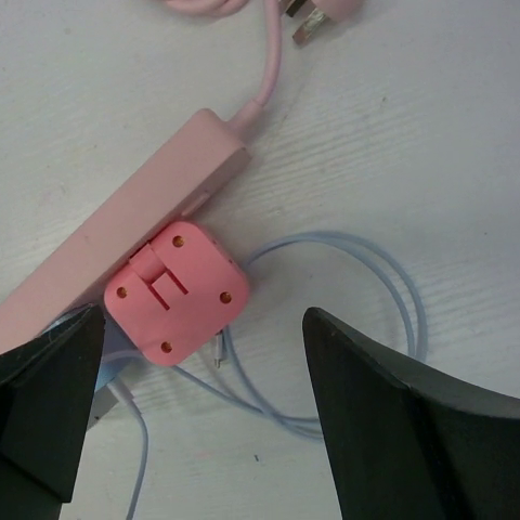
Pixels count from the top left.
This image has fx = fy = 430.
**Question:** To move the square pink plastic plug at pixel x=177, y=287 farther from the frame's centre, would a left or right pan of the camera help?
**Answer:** right

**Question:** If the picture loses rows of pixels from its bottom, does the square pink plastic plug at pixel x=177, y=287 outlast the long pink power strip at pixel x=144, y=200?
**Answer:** no

